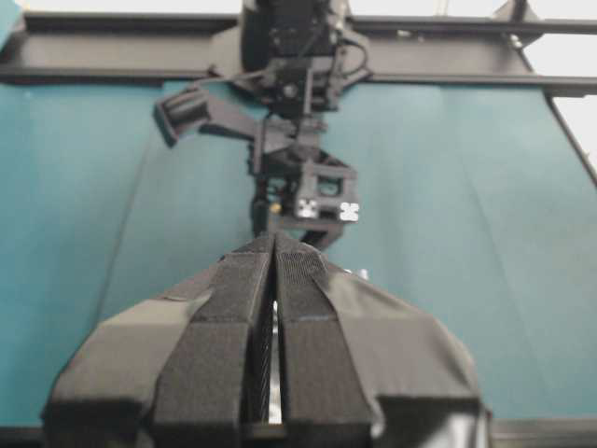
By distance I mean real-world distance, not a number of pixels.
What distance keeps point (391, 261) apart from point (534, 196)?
0.170m

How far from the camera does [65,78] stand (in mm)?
717

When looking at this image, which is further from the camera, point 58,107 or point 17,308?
point 58,107

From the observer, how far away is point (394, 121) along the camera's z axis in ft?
2.096

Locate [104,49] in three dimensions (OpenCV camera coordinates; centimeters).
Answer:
(-24.1, -22.4, 77.4)

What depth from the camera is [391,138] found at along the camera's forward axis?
61.5 centimetres

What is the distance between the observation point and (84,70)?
72.2cm

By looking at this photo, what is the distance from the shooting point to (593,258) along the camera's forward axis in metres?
0.493

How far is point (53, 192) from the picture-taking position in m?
0.568

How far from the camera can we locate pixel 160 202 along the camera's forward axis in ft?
1.798

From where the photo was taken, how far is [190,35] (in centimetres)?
80.5

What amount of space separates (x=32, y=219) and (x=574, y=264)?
47.3 cm

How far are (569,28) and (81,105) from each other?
0.635 metres

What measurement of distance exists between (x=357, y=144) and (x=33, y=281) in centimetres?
33.1

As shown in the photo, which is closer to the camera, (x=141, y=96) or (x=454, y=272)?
(x=454, y=272)

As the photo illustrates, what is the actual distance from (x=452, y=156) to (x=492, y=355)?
0.776ft

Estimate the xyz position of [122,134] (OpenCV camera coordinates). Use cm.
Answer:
(-17.8, -9.2, 63.9)

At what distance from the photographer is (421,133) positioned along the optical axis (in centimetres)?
62.4

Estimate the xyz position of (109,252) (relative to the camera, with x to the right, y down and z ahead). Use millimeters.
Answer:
(-153, 28, 507)

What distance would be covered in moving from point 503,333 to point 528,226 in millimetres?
129

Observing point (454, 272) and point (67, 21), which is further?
point (67, 21)
